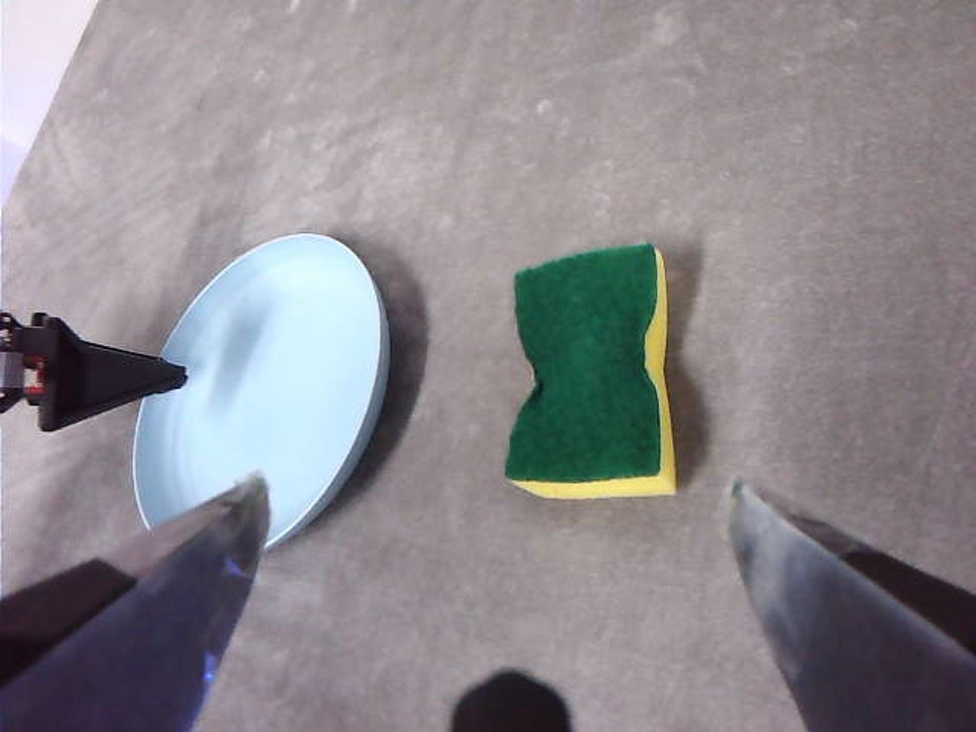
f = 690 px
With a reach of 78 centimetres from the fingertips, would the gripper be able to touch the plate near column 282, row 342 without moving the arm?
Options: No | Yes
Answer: Yes
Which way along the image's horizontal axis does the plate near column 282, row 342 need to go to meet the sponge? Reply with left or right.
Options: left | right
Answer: right
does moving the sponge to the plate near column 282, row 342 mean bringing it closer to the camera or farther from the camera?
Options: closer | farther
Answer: farther
